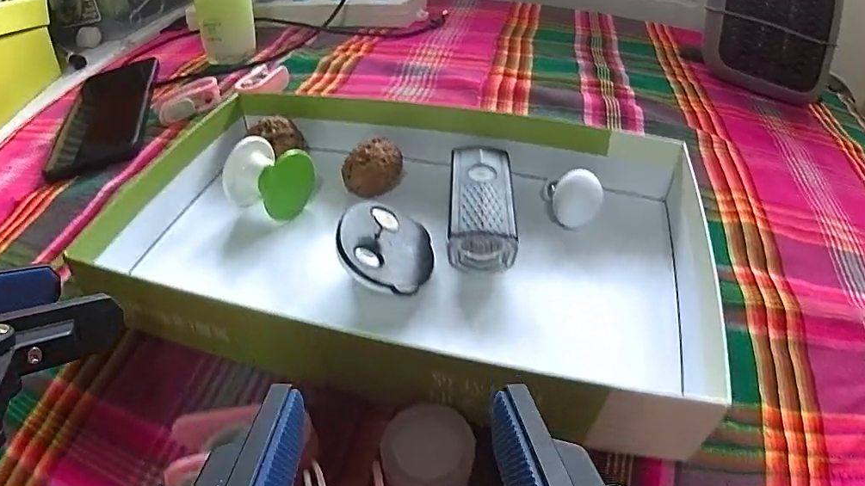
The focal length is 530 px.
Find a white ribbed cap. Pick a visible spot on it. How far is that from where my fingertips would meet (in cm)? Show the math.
Where the fingertips would meet: pixel (397, 412), depth ~ 12.9 cm
White ribbed cap: pixel (428, 452), depth ~ 14.3 cm
Ahead = object depth - fingertip depth = 14.3 - 12.9 = 1.4 cm
Right of the fingertips ~ 0.9 cm
Down from the fingertips ~ 1.6 cm
Straight-line distance = sqrt(ahead**2 + right**2 + down**2) = sqrt(1.4**2 + 0.9**2 + 1.6**2) = 2.3 cm
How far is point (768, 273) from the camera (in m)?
0.203
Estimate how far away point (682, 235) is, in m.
0.202
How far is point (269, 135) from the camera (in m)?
0.259
